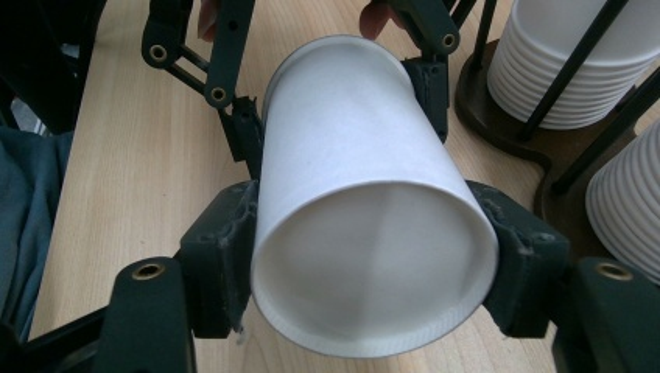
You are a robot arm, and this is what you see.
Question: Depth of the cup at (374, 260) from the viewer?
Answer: 7.3 centimeters.

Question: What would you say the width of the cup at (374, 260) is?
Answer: 4.8 centimeters.

